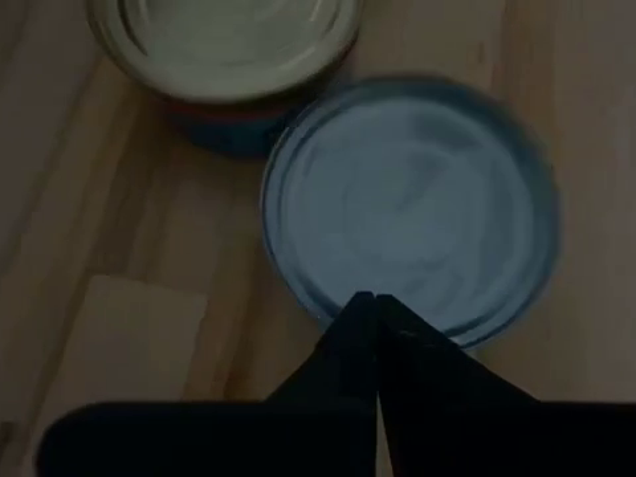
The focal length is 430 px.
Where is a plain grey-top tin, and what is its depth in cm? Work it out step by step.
Pixel: (411, 216)
Endpoints: (264, 182), (558, 230)
Size in pixels = sqrt((558 - 264)^2 + (230 - 182)^2) = 298 px
Actual size ≈ 8.5 cm
Depth = focal length * actual size / size in pixels = 430 * 8.5 / 298 = 12.3 cm
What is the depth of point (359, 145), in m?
0.130
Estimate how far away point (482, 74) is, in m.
0.178
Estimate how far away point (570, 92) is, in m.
0.176
